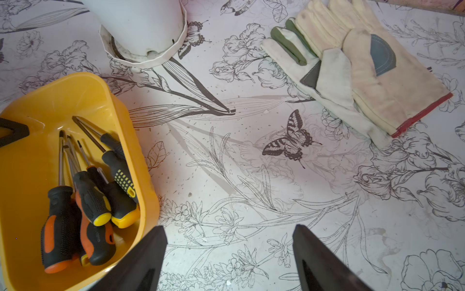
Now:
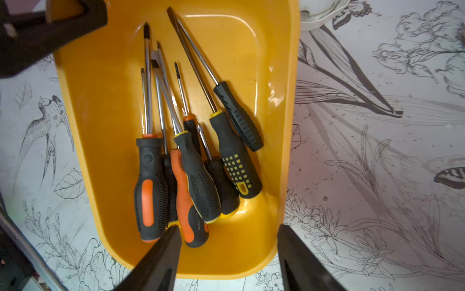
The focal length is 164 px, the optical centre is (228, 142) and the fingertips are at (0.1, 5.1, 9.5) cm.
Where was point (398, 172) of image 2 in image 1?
[238, 156]
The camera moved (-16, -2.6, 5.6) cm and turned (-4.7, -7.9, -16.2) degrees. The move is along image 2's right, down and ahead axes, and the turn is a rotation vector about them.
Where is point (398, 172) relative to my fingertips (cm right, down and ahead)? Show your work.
Same point in image 1: (238, 156)
Lens distortion: small
Corrected for the turn = (238, 156) rotated by (4.7, 7.9, 16.2) degrees = (258, 148)
Disparity in x = 258 − 398 = -140 px
Pixels from centre = 258 − 228 = 30 px
Depth = (focal length × move right − pixels from centre × move ahead) / disparity = (164 × (-16) − 30 × 5.6) / (-140) = (-2624 − 168) / (-140) = -2792 / (-140) = 19.9 cm
Right of the camera ≈ 20.8 cm
Down from the camera ≈ 3.4 cm
Offset = (right, down, depth) − fingertips = (20.8, 3.4, 19.9) − (0.1, 5.1, 9.5) = (20.7, -1.7, 10.4) cm
Between the fingers? no
